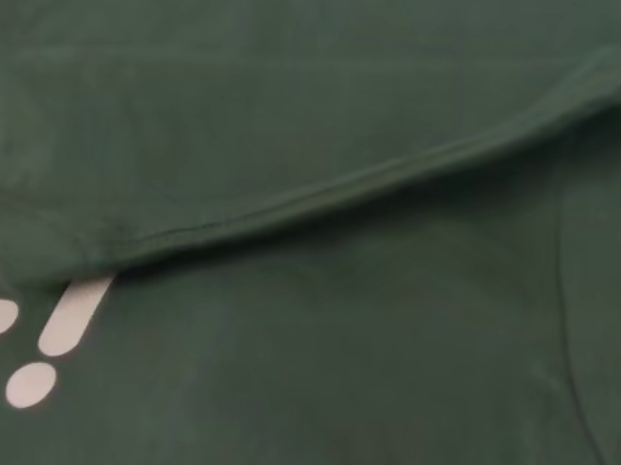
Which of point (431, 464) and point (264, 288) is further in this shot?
point (264, 288)

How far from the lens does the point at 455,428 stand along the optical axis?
0.220 m

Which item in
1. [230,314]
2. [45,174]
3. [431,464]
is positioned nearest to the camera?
[431,464]

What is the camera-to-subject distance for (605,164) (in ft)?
0.851

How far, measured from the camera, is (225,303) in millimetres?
255

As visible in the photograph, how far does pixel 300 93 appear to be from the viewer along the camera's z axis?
0.983 ft

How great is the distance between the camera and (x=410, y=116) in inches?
11.26

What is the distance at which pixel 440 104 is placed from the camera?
28.7 cm

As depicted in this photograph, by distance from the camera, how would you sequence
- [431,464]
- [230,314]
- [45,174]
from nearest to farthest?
[431,464], [230,314], [45,174]

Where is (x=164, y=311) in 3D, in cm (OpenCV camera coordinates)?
(-4.1, 2.2, 25.7)

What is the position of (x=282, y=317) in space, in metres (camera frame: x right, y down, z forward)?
(-0.008, 0.023, 0.249)

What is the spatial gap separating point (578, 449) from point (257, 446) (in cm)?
7.7

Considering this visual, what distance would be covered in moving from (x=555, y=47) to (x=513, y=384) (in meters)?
0.126

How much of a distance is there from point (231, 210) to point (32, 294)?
0.203 ft

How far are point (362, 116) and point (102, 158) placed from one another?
0.085 metres

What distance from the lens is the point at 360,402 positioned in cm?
22.7

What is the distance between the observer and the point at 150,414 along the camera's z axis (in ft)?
0.781

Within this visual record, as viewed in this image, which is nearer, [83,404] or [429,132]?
[83,404]

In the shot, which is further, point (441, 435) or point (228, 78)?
point (228, 78)

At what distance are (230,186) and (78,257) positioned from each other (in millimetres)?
49

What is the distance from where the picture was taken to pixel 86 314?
0.258 m

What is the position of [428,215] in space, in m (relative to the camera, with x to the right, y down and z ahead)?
(0.034, -0.005, 0.259)

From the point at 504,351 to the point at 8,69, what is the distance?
0.675 ft
